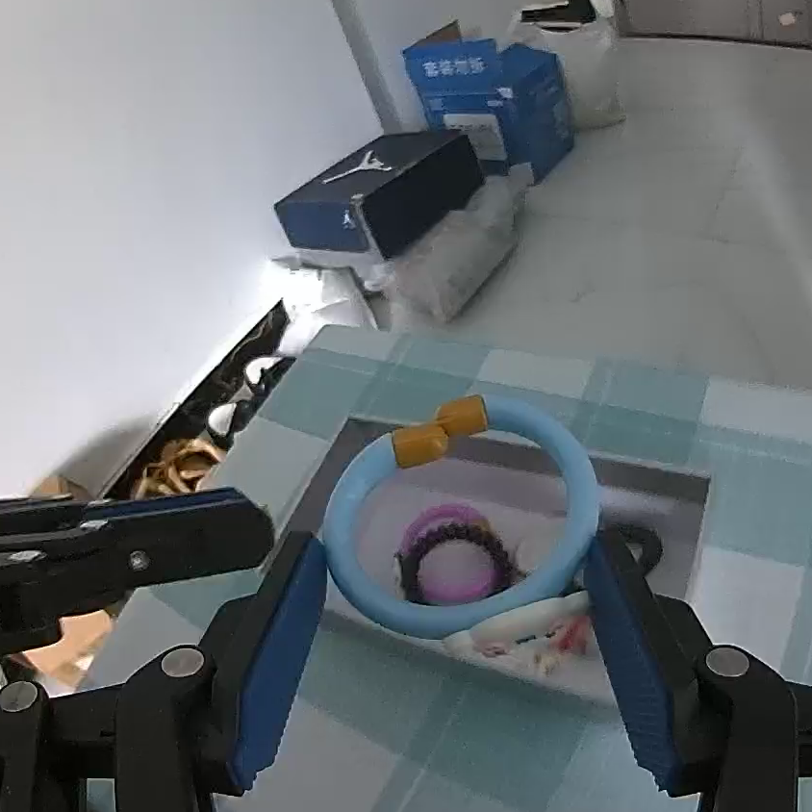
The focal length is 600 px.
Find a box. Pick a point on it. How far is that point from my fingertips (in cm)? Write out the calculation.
Where the fingertips would meet: at (463, 554), depth ≈ 12.9 cm
Box: at (380, 198), depth ≈ 99.6 cm
Ahead = object depth − fingertip depth = 99.6 − 12.9 = 86.7 cm
Right of the fingertips ≈ -13.8 cm
Down from the fingertips ≈ -37.2 cm
Total distance = √(ahead² + right² + down²) = √(86.7² + (-13.8)² + (-37.2)²) = 95.3 cm
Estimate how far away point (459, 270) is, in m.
1.064
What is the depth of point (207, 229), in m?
1.024
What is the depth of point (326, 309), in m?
1.099
